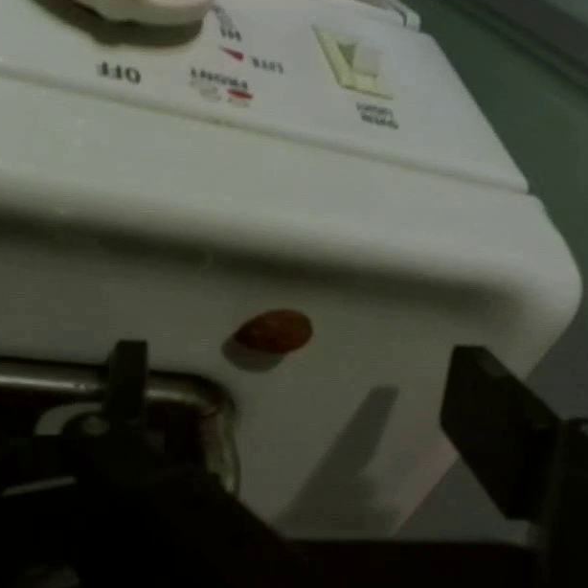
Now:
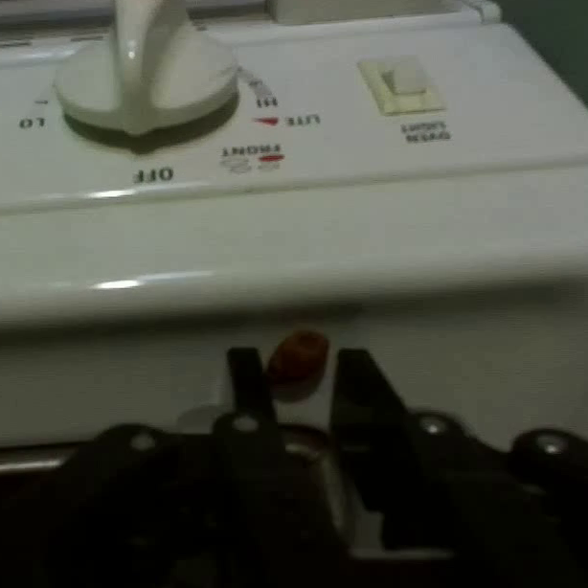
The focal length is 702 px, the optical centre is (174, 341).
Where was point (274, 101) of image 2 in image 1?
[237, 34]
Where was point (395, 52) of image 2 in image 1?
[345, 28]
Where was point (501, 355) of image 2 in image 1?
[406, 346]
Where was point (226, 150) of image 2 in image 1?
[194, 71]
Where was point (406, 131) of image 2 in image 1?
[361, 109]
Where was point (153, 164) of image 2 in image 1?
[118, 59]
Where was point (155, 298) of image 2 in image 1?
[120, 210]
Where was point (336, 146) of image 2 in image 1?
[300, 102]
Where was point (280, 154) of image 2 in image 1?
[248, 93]
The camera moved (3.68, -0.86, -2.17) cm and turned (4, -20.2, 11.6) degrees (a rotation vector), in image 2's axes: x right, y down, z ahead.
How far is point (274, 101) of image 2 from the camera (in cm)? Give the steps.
Match in image 1: (237, 34)
Lens distortion: small
Corrected for the turn = (237, 34) rotated by (-4, 20.2, -11.6) degrees = (433, 36)
Shift in x = 433 - 274 = 159 px
Pixels from centre = 433 - 174 = 259 px
Depth = (focal length · move right - pixels from centre · move ahead) / shift = (702 · 3.68 - 259 · (-2.17)) / 159 = (2583.36 - (-562.03)) / 159 = 3145.39 / 159 = 19.8 cm
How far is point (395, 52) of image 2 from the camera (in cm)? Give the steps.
Match in image 1: (345, 28)
Lens distortion: small
Corrected for the turn = (345, 28) rotated by (-4, 20.2, -11.6) degrees = (557, -13)
Shift in x = 557 - 395 = 162 px
Pixels from centre = 557 - 174 = 383 px
Depth = (focal length · move right - pixels from centre · move ahead) / shift = (702 · 3.68 - 383 · (-2.17)) / 162 = (2583.36 - (-831.11)) / 162 = 3414.47 / 162 = 21.1 cm
